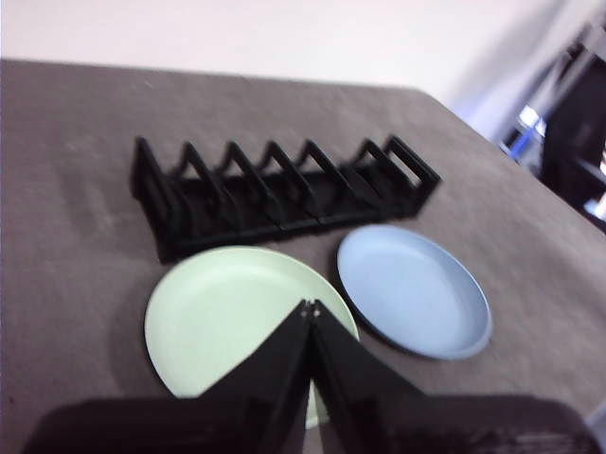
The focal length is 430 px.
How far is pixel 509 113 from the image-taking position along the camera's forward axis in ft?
5.126

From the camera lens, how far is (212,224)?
0.454 metres

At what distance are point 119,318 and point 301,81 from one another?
2.208ft

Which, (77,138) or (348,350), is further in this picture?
(77,138)

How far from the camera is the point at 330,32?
2.884 ft

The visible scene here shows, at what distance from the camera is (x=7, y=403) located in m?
0.307

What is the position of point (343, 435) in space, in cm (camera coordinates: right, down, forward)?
(0.6, 3.9, 8.0)

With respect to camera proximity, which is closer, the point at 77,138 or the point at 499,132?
the point at 77,138

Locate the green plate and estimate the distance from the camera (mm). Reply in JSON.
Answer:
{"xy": [244, 323], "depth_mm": 427}

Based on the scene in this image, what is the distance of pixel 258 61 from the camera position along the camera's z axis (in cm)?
83.7

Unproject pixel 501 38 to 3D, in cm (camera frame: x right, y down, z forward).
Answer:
(52.9, -52.5, 119.7)

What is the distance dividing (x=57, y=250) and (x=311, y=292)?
0.254 m

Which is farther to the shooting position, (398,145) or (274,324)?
(398,145)

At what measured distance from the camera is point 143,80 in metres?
0.694

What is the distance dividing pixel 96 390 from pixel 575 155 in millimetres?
1775

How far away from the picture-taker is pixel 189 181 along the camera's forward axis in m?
0.501

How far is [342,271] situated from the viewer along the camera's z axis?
51.0 centimetres

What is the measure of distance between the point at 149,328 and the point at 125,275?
79 mm
